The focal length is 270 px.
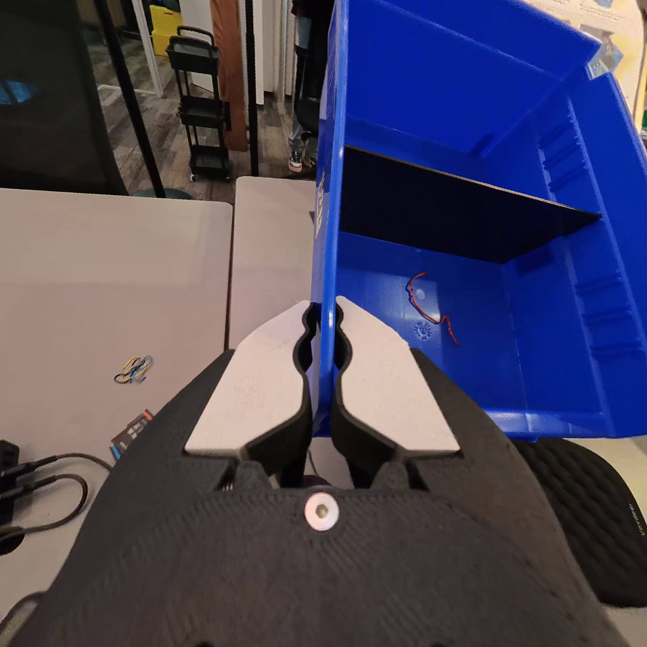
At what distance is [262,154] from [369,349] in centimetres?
289.0

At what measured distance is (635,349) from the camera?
16.7 centimetres

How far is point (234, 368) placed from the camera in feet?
0.281

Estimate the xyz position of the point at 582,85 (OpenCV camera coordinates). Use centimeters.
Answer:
(20.4, -18.7, 21.4)

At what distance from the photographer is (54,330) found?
1.172ft

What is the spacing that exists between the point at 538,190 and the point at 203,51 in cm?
211.8

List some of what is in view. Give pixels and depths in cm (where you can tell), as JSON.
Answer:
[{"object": "blue bin", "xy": [525, 315], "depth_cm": 23.0}, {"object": "thin red wire scrap", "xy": [423, 313]}, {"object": "black divider", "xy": [455, 217], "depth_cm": 19.7}]

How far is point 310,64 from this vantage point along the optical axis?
1.696m

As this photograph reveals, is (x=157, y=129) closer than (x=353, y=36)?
No

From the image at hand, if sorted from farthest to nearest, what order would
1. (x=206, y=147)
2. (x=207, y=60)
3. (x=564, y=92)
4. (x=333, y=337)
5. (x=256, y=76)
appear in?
1. (x=256, y=76)
2. (x=206, y=147)
3. (x=207, y=60)
4. (x=564, y=92)
5. (x=333, y=337)

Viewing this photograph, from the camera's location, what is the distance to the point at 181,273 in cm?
45.9

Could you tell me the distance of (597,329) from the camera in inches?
7.28

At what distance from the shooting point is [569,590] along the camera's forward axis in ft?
0.142

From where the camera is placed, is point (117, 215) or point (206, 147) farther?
point (206, 147)

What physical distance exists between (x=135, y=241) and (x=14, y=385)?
28.4cm

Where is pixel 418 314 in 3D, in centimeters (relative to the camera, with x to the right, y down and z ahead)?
(7.6, -0.7, 21.7)

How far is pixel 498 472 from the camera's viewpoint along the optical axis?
2.30 inches

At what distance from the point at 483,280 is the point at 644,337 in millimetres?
105
